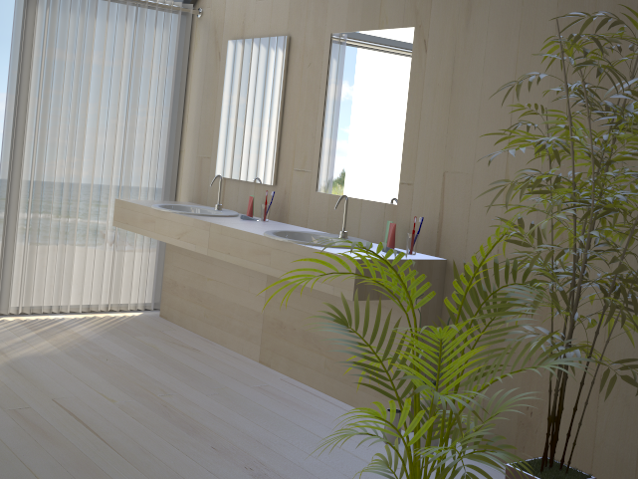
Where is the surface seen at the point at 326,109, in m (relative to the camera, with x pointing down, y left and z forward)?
(-0.71, -0.04, 4.74)

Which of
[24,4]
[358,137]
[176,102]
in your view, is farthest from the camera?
[176,102]

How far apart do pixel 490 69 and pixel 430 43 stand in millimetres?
406

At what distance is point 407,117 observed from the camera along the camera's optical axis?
13.9 ft

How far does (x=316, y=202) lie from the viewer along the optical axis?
4.80 meters

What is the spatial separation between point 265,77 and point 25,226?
1726 mm

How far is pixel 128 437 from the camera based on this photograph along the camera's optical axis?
3.57 metres

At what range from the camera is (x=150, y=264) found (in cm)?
593

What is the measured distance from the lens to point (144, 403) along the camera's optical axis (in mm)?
4023

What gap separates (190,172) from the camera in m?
5.90

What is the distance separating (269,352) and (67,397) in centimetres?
125

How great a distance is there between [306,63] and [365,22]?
0.53 meters

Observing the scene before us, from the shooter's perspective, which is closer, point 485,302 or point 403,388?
point 485,302

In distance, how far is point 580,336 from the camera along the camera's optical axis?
11.4 ft

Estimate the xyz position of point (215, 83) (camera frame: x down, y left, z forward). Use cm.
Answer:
(-102, 68, 567)

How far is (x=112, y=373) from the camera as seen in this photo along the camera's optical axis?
4443 millimetres

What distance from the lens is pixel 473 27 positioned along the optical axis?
12.8 ft

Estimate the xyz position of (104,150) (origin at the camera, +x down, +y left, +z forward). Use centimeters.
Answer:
(-56, 137, 555)

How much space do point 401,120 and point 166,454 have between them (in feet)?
6.24

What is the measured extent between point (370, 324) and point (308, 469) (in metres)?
0.96

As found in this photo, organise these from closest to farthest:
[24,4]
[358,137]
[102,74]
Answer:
[358,137]
[24,4]
[102,74]

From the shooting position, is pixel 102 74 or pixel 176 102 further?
pixel 176 102

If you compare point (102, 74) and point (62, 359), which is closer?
point (62, 359)
